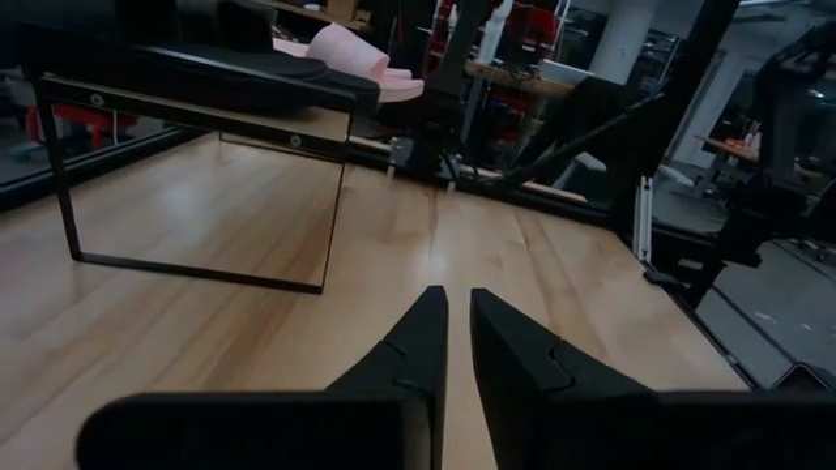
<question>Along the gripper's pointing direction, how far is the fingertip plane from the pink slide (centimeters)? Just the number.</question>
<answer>42.0</answer>
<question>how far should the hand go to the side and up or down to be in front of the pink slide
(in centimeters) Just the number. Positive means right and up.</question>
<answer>(-10.5, 9.6)</answer>
